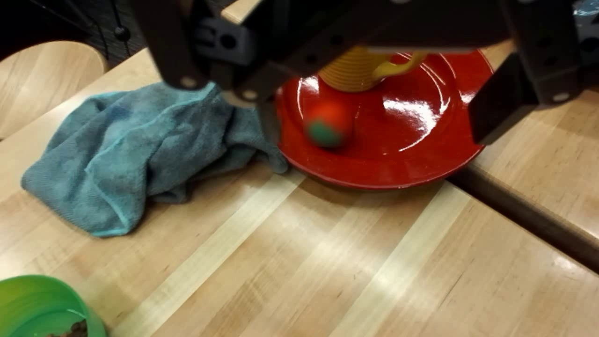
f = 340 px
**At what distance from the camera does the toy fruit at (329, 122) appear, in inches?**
That's 12.4 in.

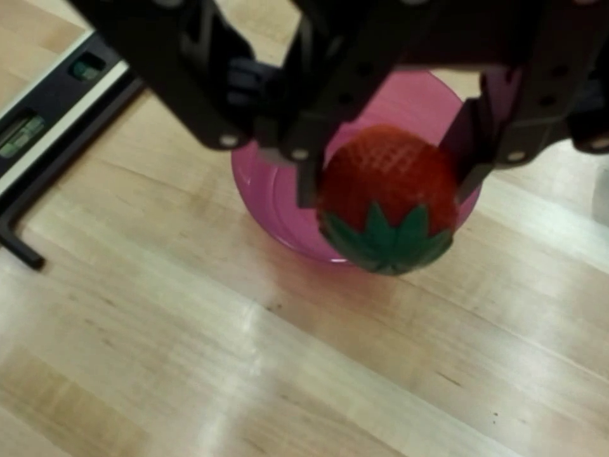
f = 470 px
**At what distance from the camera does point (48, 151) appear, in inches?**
That's 10.7 in.

